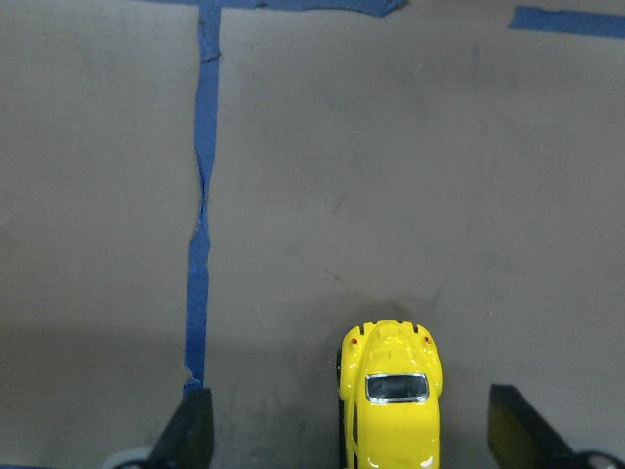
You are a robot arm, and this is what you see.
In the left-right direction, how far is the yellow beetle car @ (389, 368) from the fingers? 0.8 inches to the right
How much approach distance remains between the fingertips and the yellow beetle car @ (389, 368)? 1.3 inches
